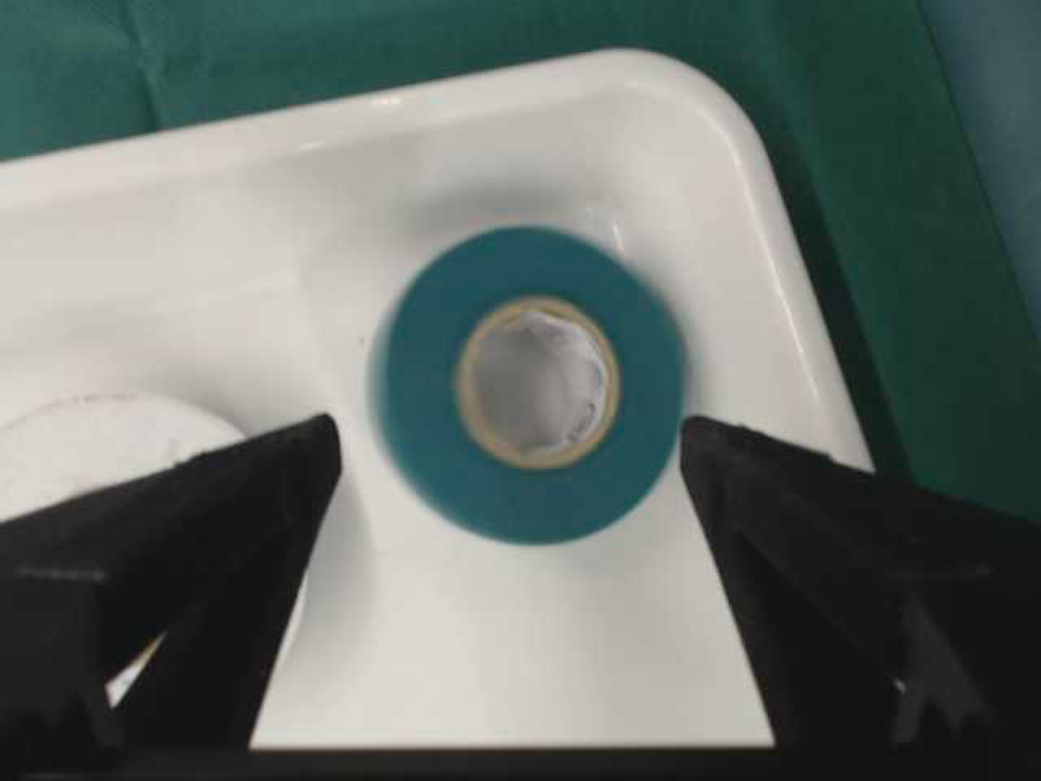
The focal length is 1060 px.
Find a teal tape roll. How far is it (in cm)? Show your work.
Pixel: (531, 383)
Edge pixels: (411, 286), (647, 489)
Size in pixels = √((647 - 411)² + (489 - 286)²) = 311 px
Real size ≈ 7.0 cm
Depth = focal length · real size / size in pixels = 1060 · 7.0 / 311 = 23.9 cm
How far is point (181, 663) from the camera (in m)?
0.116
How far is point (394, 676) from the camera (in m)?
0.239
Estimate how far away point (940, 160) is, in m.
0.294
